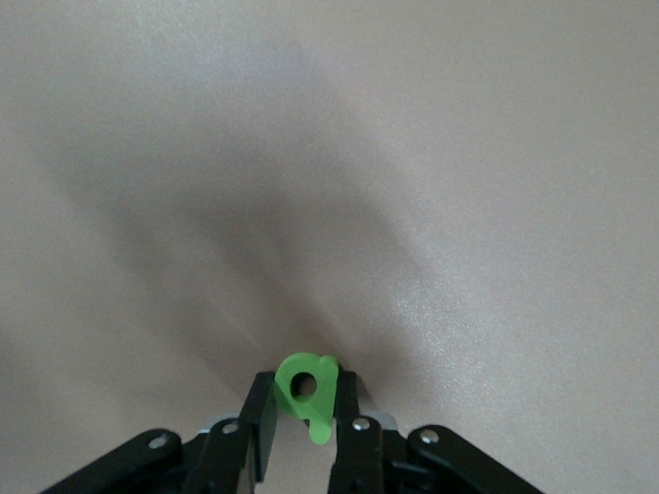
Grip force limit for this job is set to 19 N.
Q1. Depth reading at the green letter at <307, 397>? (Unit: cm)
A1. Roughly 15.2cm.

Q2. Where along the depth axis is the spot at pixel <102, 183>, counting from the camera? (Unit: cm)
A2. About 15.4cm.

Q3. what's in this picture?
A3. A black two-finger gripper holds a small bright green letter-like piece with a round hole, over a plain greyish surface with a soft shadow.

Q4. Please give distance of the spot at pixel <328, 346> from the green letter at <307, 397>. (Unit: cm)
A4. That's roughly 2.1cm.

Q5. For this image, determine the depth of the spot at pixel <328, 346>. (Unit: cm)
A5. 15.6cm from the camera.

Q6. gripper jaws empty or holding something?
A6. holding something

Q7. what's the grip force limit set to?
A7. 19 N

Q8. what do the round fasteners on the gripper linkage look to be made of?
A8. metal

